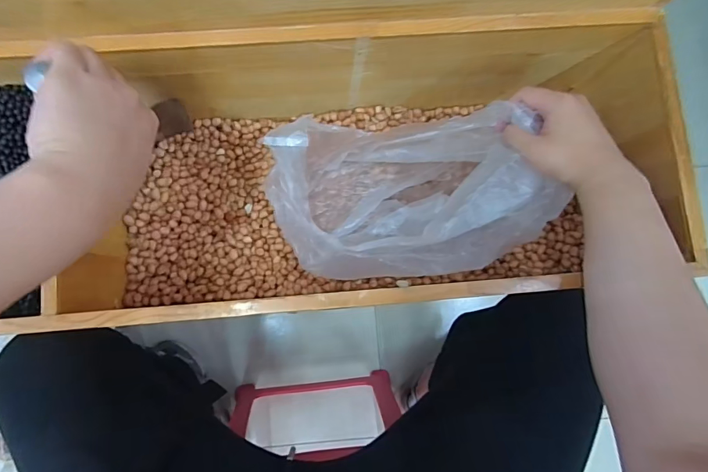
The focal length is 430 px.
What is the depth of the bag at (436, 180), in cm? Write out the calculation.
Edges: (275, 218), (573, 194)
Actual span ≈ 34.4 cm
Apparent span = √((573 − 275)² + (218 − 194)²) = 299 px
Depth = focal length × actual span ÷ apparent span = 430 × 34.4 ÷ 299 = 49.5 cm
